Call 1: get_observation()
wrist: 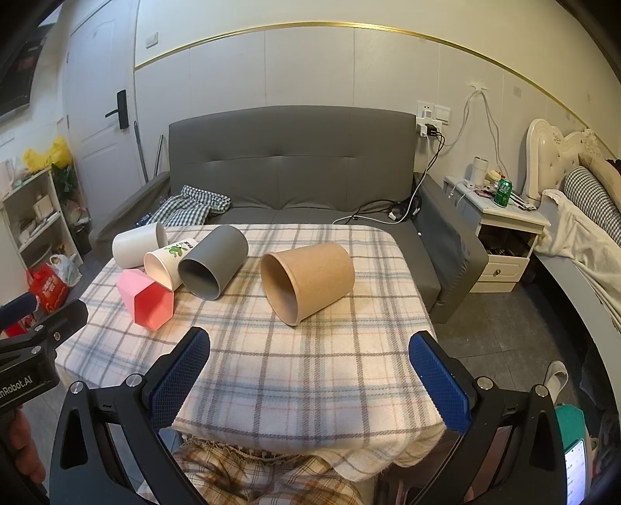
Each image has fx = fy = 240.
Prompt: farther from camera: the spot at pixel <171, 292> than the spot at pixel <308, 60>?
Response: no

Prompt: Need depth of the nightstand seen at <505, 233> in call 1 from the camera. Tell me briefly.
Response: Maybe 99.5cm.

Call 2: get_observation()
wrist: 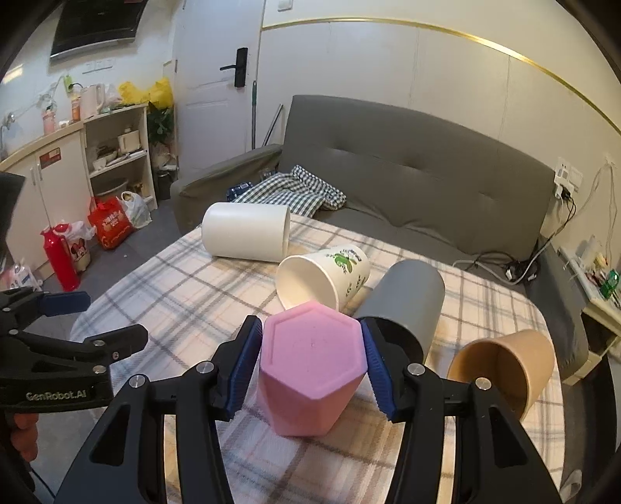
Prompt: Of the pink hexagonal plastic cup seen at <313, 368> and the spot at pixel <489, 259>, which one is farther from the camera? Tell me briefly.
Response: The spot at pixel <489, 259> is farther.

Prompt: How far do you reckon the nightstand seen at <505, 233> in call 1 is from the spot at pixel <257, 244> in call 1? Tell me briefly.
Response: Looks like 130.5cm.

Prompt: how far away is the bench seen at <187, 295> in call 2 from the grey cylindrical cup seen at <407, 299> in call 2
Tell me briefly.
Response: About 22.5cm apart.

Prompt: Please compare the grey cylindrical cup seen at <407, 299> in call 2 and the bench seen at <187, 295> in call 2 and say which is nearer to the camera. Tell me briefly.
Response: That would be the grey cylindrical cup.

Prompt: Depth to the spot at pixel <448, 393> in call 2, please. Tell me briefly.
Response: Around 6.4cm.

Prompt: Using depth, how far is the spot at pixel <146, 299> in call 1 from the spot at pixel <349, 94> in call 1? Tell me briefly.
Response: That's roughly 106.6cm.

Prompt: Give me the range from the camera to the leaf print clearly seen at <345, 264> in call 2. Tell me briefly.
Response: 21.8cm or so.

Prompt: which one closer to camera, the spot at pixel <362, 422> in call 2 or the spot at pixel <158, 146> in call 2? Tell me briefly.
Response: The spot at pixel <362, 422> in call 2 is closer to the camera.

